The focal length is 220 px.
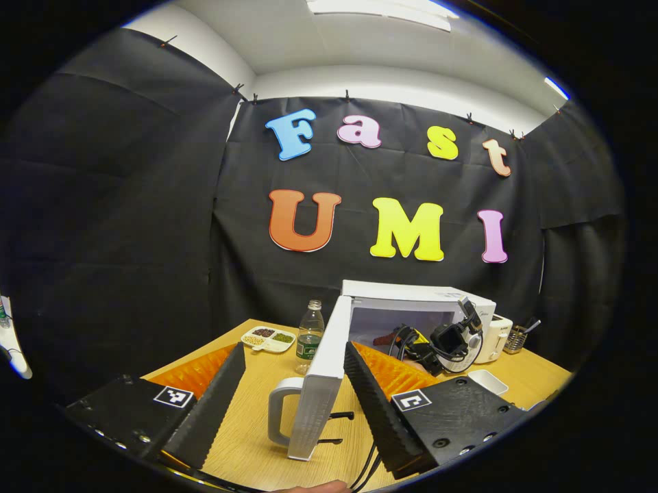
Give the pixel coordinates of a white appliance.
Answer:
(495, 339)

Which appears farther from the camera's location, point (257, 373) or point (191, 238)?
point (191, 238)

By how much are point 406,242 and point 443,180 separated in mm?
415

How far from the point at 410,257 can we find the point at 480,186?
1.930 feet

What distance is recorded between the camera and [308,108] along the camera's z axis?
0.958 meters

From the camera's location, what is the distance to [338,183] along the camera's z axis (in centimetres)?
92.0

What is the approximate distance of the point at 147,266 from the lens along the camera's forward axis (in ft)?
1.847

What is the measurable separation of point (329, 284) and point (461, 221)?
692mm

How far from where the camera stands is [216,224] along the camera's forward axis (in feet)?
2.807

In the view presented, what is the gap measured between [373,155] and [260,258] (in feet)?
2.410

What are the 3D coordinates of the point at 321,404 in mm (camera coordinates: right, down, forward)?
(-1, 134, 124)

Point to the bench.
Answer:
[251, 439]

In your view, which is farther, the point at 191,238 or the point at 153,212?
the point at 191,238

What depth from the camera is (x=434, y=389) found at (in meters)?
0.069

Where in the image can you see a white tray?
(488,381)

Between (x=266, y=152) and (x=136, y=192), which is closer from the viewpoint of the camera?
(x=136, y=192)

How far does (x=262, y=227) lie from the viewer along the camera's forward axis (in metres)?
0.874

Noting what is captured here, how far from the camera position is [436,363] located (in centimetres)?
33.3

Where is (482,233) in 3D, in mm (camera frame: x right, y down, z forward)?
(734, -70, 858)

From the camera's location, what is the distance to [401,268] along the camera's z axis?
0.884 m
